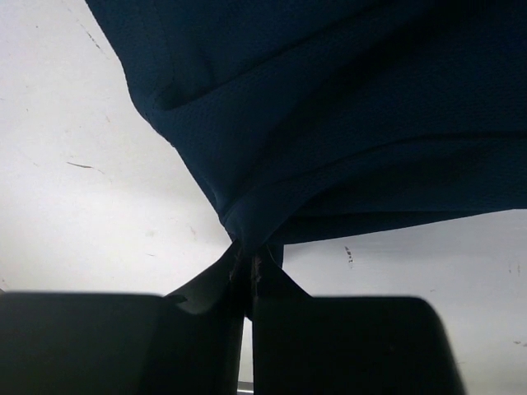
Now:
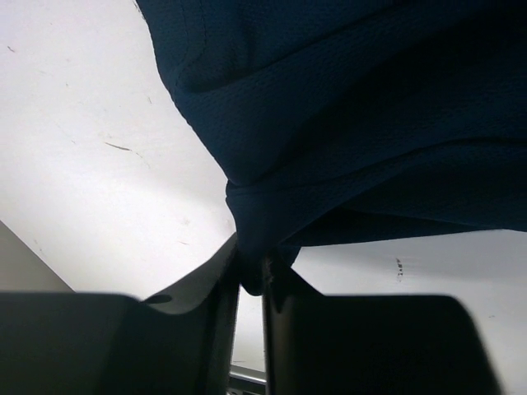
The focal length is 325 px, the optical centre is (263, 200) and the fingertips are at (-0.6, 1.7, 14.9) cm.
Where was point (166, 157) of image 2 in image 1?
[128, 171]
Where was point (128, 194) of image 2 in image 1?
[92, 211]
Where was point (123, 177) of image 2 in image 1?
[86, 194]
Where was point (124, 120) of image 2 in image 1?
[85, 139]
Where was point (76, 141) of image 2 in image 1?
[38, 163]
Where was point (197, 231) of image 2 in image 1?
[162, 241]
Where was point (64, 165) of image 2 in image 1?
[26, 188]
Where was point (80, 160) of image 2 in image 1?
[42, 182]
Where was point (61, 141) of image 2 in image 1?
[22, 164]
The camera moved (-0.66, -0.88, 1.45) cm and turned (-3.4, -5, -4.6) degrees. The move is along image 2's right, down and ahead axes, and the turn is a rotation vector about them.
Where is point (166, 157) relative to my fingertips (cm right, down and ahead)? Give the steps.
Match in image 1: (128, 171)
Lens distortion: small
With the camera's turn undone = (128, 171) rotated by (3.4, 5, 4.6) degrees = (163, 143)
Shift in y = 143 - 157 = -14 px
Pixels from centre = 143 - 200 = -57 px
Depth = (focal length * move down - pixels from centre * move ahead) / shift = (325 * (-0.88) - (-57) * 1.45) / (-14) = (-286 - (-82.65)) / (-14) = -203.35 / (-14) = 14.5 cm
Right of the camera = (x - centre x) * depth / focal length = (166 - 263) * 14.5 / 325 = -4.3 cm
Down from the camera = (y - centre y) * depth / focal length = (157 - 200) * 14.5 / 325 = -1.9 cm
From the fingertips = (right, down, depth) - fingertips = (-4.3, -1.9, 14.5) - (-0.6, 1.7, 14.9) = (-3.7, -3.6, -0.4) cm
Is that point where the fingertips would close? no
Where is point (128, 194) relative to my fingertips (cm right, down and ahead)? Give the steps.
Match in image 1: (92, 211)
Lens distortion: small
With the camera's turn undone = (92, 211) rotated by (3.4, 5, 4.6) degrees = (127, 180)
Shift in y = 180 - 194 = -14 px
Pixels from centre = 180 - 200 = -20 px
Depth = (focal length * move down - pixels from centre * move ahead) / shift = (325 * (-0.88) - (-20) * 1.45) / (-14) = (-286 - (-29)) / (-14) = -257 / (-14) = 18.4 cm
Right of the camera = (x - centre x) * depth / focal length = (128 - 263) * 18.4 / 325 = -7.6 cm
Down from the camera = (y - centre y) * depth / focal length = (194 - 200) * 18.4 / 325 = -0.3 cm
From the fingertips = (right, down, depth) - fingertips = (-7.6, -0.3, 18.4) - (-0.6, 1.7, 14.9) = (-7.0, -2.0, 3.5) cm
Is that point where the fingertips would close? no
